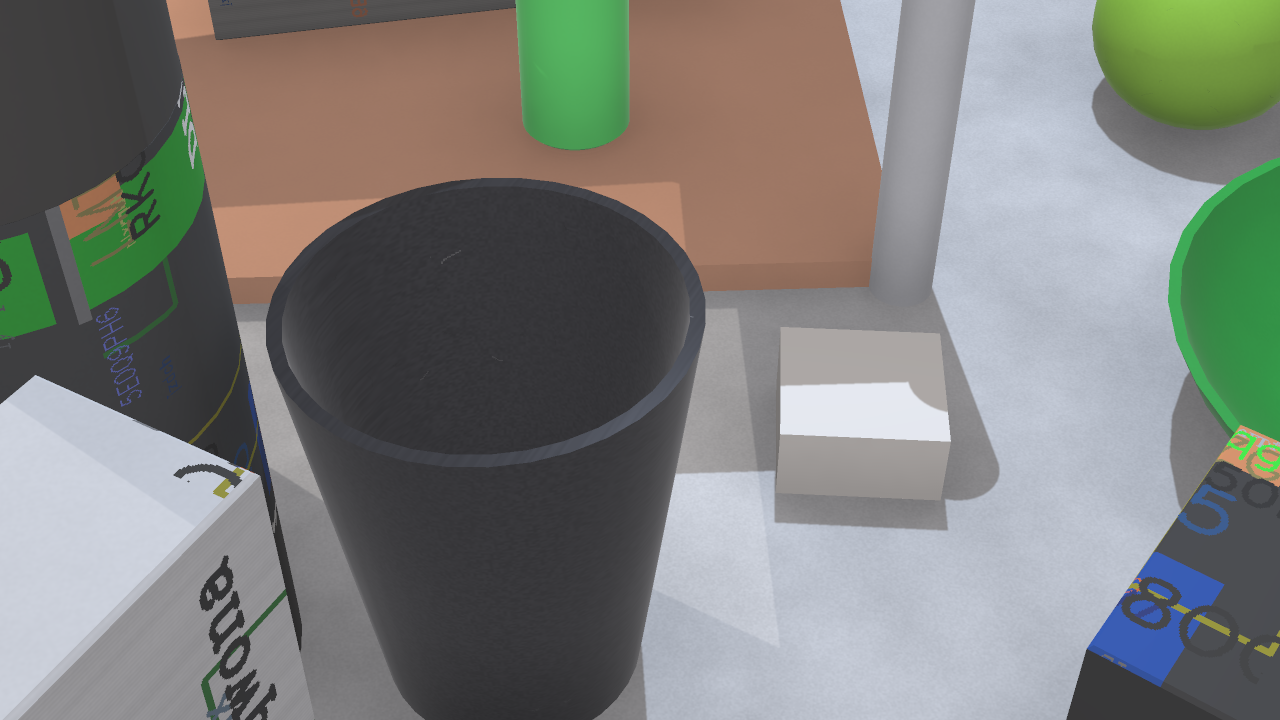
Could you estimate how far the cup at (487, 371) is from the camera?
Around 37.5 centimeters.
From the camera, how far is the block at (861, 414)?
Around 41.2 centimeters.
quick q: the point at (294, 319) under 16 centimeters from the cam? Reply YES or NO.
NO.
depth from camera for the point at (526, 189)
Around 34.8 centimeters.
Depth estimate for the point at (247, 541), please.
Around 20.3 centimeters.
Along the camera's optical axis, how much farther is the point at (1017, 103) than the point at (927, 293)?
Around 7.3 centimeters.
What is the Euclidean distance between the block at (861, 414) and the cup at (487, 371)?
Around 9.6 centimeters.
